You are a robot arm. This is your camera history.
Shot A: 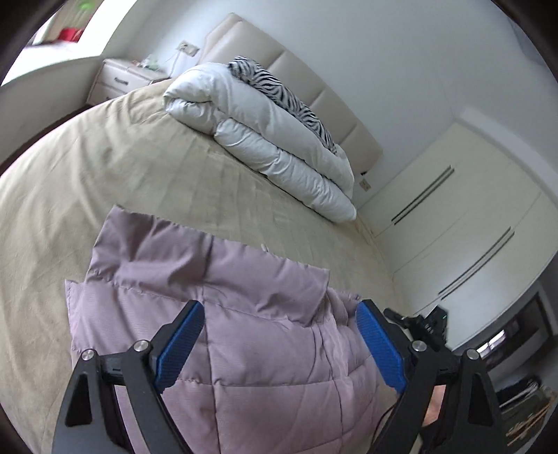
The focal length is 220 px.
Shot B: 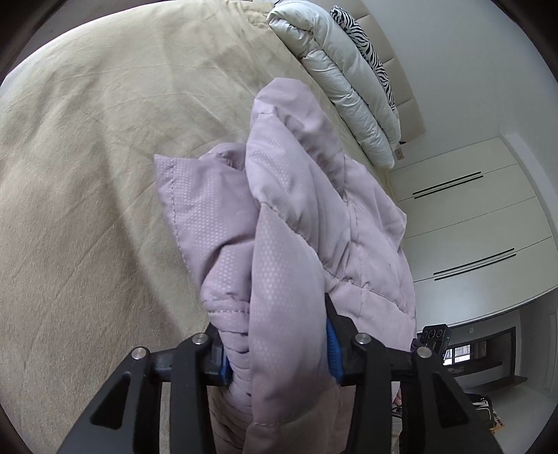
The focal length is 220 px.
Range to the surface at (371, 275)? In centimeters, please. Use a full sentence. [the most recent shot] Looking through the camera, the surface at (371, 275) is about 16 centimeters away.
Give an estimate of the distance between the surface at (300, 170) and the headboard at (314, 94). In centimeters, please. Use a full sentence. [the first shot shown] Going straight from the surface at (300, 170) to the headboard at (314, 94) covers 97 centimeters.
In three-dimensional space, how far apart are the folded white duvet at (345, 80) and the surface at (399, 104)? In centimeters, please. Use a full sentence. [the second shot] The segment joining the folded white duvet at (345, 80) and the surface at (399, 104) has a length of 118 centimeters.
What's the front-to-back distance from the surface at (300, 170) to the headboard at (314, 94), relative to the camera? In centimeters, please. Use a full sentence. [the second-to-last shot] The range offset of the headboard at (314, 94) beyond the surface at (300, 170) is 50 centimeters.
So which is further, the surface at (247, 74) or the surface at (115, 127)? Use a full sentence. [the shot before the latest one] Between the surface at (115, 127) and the surface at (247, 74), the one that lies farther from the camera is the surface at (247, 74).
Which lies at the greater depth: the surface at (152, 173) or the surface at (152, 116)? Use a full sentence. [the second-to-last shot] Of the pair the surface at (152, 173) and the surface at (152, 116), the one farther out is the surface at (152, 116).
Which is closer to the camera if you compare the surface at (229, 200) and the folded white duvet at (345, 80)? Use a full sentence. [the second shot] Depth-wise, of the surface at (229, 200) and the folded white duvet at (345, 80), the nearer is the surface at (229, 200).
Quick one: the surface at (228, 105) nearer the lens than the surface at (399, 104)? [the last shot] Yes.
